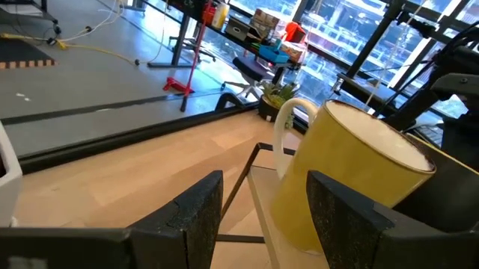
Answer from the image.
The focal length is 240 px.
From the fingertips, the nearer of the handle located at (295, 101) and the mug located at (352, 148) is the mug.
